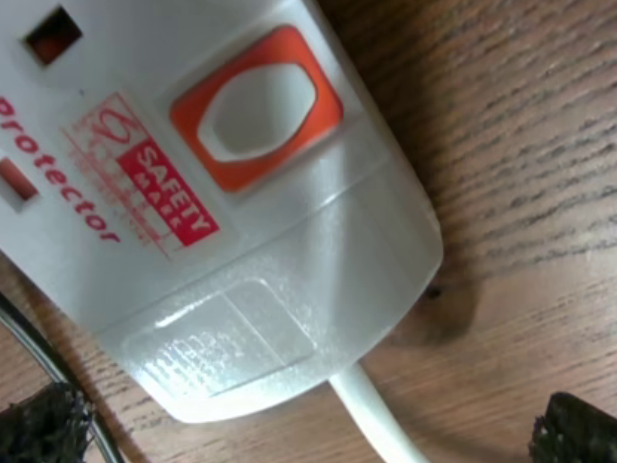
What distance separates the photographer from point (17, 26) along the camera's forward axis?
66 mm

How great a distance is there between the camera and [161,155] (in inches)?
2.90

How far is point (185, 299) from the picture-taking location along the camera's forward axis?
0.280 feet

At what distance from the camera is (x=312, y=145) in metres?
0.07

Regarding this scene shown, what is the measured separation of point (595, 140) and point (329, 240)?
5.7 centimetres

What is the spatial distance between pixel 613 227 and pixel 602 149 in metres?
0.02

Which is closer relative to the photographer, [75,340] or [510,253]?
[510,253]

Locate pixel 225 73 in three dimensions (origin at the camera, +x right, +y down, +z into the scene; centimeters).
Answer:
(-1.2, -2.3, 6.9)

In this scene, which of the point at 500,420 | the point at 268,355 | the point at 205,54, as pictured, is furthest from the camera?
the point at 500,420

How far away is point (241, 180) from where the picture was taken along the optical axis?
7.5 cm

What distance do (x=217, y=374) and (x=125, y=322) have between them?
2.0 centimetres

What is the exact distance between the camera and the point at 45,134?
73 mm

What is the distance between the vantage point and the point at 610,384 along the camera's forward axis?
0.12 m

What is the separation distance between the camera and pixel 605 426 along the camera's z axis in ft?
0.25

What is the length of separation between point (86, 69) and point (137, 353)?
0.05 meters

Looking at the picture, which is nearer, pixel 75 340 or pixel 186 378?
pixel 186 378

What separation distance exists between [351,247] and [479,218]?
0.04m

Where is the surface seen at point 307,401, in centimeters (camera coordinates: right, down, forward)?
(0.0, 4.7, 13.3)

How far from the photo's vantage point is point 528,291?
110 millimetres

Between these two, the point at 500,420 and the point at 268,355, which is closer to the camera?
the point at 268,355

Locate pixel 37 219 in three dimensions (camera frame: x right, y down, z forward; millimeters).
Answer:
(-45, -2, 80)

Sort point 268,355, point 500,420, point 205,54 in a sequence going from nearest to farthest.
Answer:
point 205,54, point 268,355, point 500,420

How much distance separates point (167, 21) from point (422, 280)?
0.06m
